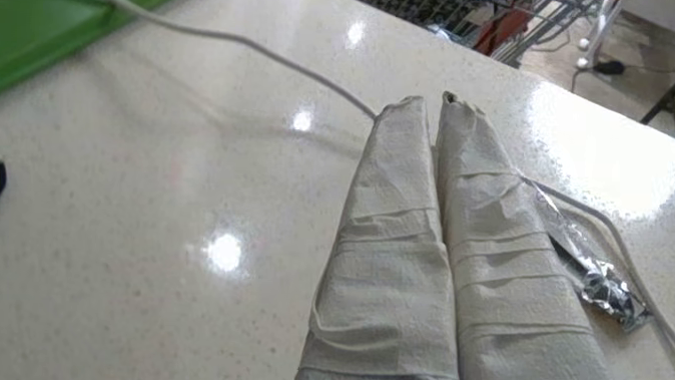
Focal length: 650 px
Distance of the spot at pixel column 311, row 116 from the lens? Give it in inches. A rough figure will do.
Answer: 23 in
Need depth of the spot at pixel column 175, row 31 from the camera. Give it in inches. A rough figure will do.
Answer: 25 in
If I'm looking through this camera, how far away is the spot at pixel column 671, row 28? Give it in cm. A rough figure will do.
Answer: 230 cm
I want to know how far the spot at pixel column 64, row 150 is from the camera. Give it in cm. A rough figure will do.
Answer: 50 cm
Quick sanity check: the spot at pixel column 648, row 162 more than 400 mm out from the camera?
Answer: Yes
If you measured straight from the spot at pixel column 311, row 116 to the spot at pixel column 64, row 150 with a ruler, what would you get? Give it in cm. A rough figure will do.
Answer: 21 cm
